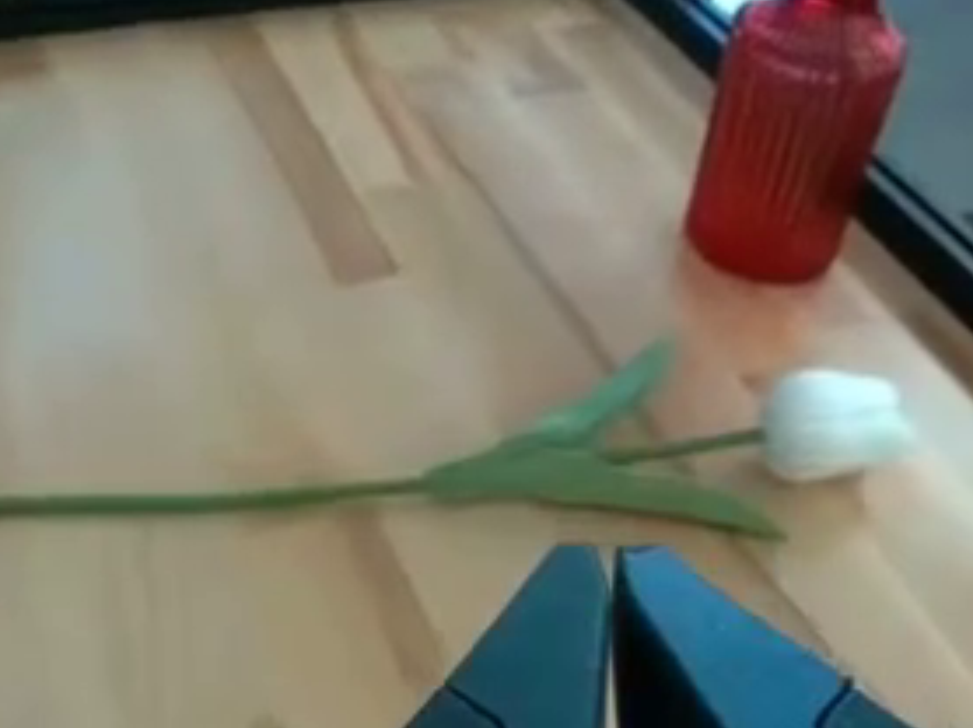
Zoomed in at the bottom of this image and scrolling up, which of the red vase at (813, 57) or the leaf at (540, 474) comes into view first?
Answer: the leaf
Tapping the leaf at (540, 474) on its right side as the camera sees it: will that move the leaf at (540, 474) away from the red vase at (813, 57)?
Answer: yes
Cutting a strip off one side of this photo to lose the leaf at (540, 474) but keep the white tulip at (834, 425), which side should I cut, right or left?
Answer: left
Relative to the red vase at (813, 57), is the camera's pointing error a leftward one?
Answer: yes
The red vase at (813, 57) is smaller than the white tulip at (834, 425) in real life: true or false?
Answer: false
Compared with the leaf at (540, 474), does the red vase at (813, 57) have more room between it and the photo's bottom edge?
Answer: yes
